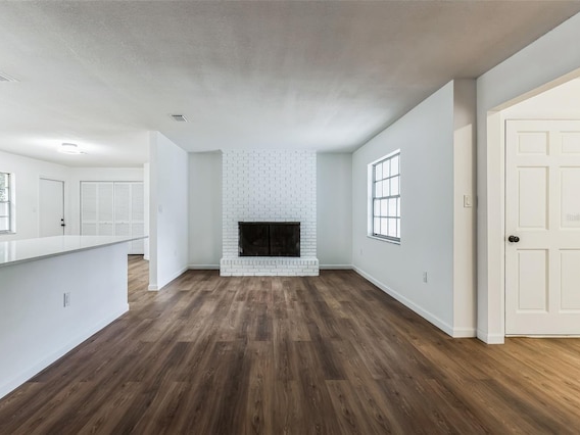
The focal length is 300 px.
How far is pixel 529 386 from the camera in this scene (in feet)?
7.07

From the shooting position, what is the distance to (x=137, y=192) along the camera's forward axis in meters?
8.25

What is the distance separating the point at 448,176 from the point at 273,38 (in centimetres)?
208

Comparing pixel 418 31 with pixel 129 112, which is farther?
pixel 129 112

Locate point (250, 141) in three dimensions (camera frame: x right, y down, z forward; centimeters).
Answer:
(-69, -132, 526)

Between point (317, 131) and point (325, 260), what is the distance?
2963 mm

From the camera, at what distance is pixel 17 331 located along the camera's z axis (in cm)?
203

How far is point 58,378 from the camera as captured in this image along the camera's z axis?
211 centimetres

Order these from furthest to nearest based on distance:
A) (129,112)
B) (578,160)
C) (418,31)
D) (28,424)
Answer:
1. (129,112)
2. (578,160)
3. (418,31)
4. (28,424)

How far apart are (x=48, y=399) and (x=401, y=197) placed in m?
4.02

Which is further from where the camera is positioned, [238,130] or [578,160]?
[238,130]

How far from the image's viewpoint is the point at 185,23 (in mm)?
1951

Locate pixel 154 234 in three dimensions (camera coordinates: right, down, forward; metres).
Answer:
(-2.07, 0.26, 4.54)

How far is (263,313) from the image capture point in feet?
11.8

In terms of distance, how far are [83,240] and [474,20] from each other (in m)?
3.77

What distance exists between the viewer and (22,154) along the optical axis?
636 centimetres

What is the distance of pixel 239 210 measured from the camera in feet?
20.0

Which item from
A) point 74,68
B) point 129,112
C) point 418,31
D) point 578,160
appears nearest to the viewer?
point 418,31

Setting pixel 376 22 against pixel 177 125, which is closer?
pixel 376 22

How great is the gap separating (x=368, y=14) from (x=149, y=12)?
135cm

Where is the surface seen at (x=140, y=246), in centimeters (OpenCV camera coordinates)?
(-422, 82, 835)

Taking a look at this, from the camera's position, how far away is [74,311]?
2.64 metres

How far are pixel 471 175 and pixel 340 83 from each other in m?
1.52
